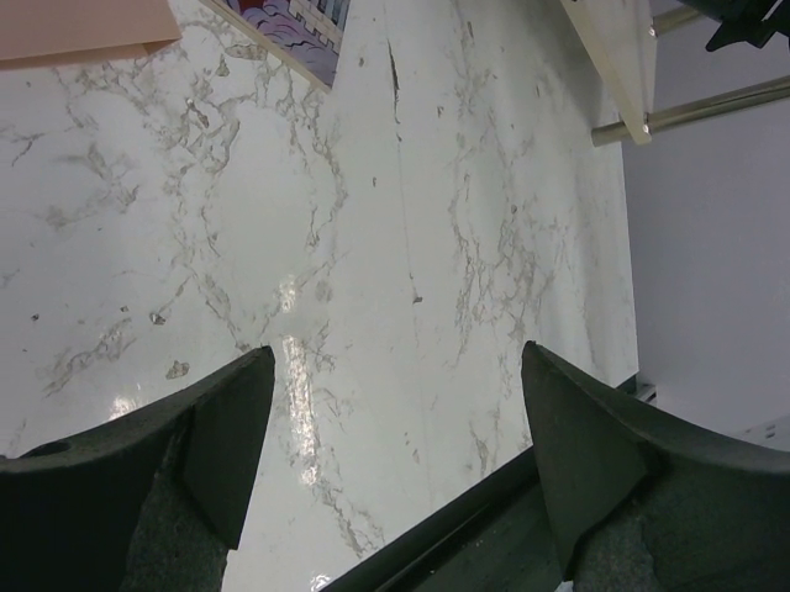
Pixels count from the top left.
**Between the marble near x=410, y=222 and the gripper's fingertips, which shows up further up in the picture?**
The marble near x=410, y=222

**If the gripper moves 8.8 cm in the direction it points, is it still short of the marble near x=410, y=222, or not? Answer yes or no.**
Yes

